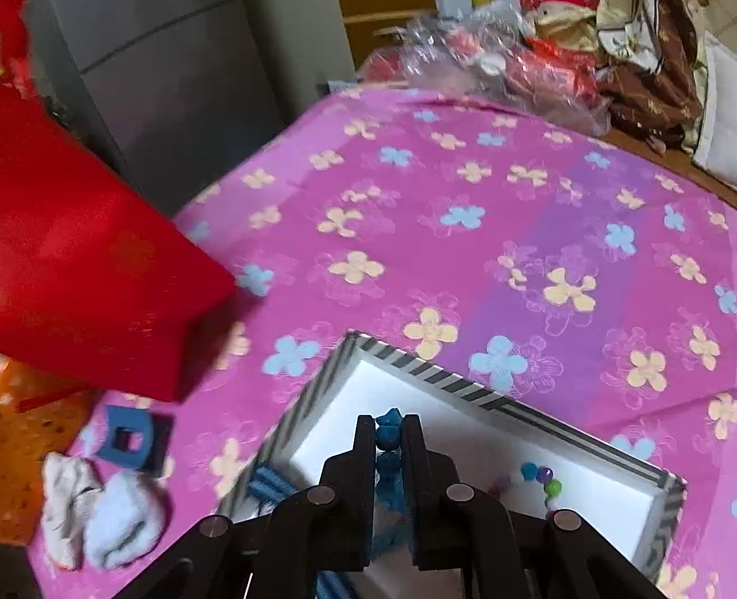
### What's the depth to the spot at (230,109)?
953 millimetres.

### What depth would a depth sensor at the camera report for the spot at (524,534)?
57 millimetres.

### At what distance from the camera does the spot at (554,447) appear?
162 millimetres.

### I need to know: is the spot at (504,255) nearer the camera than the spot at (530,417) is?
Nope.

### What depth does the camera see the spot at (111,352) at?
169 millimetres.

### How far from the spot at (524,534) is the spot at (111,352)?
226 millimetres.

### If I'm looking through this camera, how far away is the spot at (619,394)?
179 millimetres.

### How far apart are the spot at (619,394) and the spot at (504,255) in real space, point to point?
145 millimetres.

